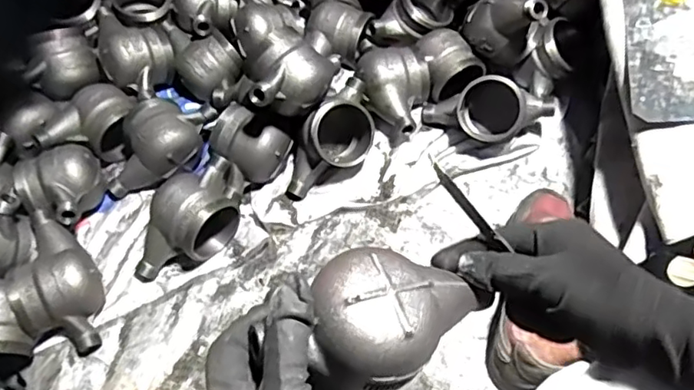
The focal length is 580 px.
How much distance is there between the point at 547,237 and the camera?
0.364 metres

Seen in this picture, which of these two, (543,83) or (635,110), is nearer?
(635,110)

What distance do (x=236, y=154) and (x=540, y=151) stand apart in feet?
1.280

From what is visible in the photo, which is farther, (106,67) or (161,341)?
(106,67)

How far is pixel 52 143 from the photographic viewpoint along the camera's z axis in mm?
719

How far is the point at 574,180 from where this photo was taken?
732 millimetres

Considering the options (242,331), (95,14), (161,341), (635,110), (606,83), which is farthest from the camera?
(95,14)

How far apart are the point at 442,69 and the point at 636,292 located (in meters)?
0.476

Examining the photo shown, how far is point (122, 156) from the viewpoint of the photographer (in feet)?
2.569

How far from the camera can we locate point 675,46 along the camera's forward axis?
0.608m

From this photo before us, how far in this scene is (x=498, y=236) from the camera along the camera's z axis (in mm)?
372

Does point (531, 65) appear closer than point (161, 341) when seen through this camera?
No

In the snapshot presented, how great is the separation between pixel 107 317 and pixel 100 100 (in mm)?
274

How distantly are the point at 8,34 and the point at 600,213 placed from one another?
30.26 inches

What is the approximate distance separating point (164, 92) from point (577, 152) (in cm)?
57.0

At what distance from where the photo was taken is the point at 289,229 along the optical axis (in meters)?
0.710

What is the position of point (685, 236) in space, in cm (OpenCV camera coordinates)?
(30.9, 3.8, 53.1)

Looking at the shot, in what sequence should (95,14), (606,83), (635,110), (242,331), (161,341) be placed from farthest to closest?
1. (95,14)
2. (606,83)
3. (161,341)
4. (635,110)
5. (242,331)

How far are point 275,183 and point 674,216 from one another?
438 millimetres

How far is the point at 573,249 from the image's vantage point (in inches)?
13.69

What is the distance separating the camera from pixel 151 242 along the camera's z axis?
670mm

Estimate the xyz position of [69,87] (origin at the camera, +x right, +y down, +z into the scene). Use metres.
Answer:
(-0.367, -0.142, 0.771)

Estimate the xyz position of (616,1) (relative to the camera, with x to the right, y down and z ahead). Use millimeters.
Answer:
(304, -219, 657)
